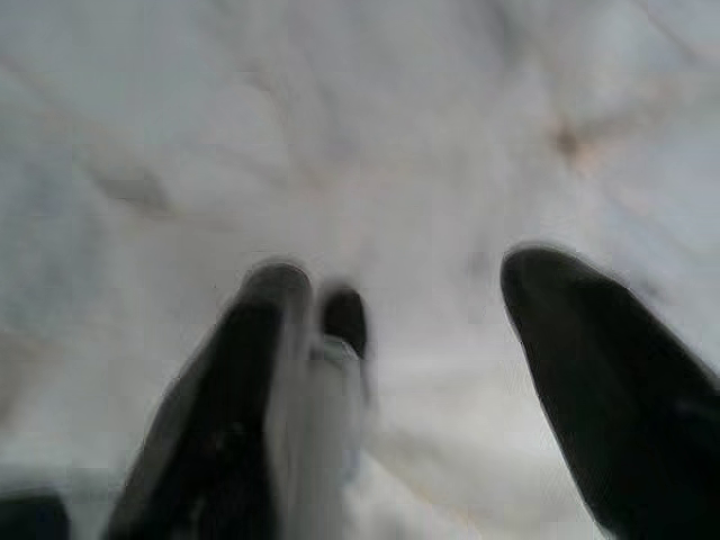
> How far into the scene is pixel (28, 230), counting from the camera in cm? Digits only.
78.9
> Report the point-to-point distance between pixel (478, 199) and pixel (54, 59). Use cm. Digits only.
81.9
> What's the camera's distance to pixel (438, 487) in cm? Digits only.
63.5
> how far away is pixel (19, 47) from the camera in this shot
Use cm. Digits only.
84.7
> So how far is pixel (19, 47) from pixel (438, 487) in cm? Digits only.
106.0
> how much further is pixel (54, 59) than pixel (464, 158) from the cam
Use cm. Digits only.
20.0
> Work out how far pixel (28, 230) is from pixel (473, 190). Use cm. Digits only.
75.6
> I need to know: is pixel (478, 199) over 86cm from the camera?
No.
